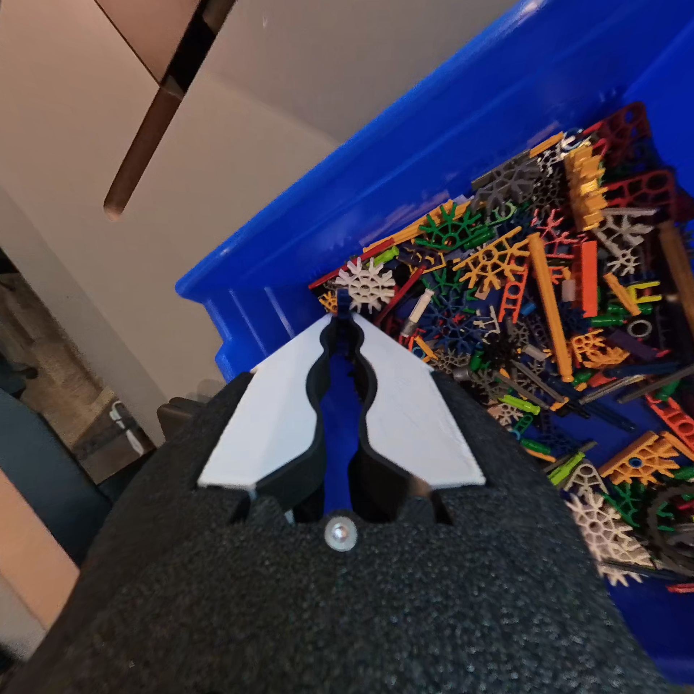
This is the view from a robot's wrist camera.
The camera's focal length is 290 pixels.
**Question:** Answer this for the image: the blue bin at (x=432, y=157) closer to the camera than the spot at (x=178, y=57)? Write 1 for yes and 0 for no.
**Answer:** 1

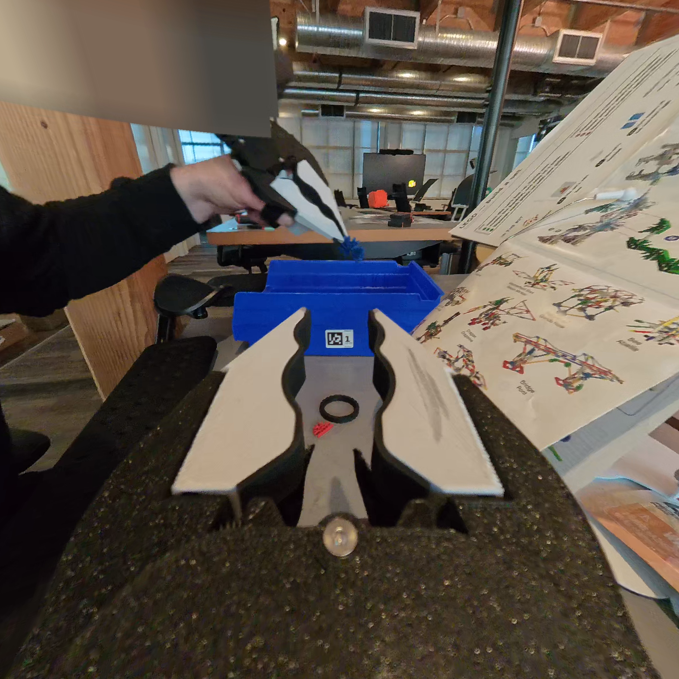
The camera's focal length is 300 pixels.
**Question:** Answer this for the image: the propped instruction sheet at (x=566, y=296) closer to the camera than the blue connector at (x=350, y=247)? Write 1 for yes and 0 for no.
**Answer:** 1

